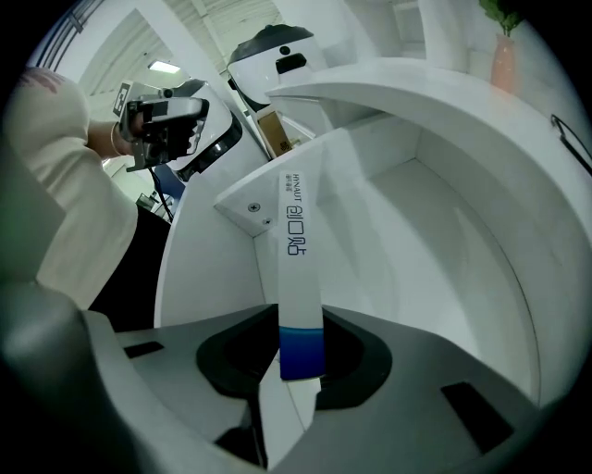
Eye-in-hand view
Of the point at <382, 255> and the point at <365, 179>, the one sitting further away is the point at <365, 179>.
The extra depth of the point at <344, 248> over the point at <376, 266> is 20 mm.
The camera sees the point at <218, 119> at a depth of 689 mm.
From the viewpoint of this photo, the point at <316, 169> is 144 mm away.
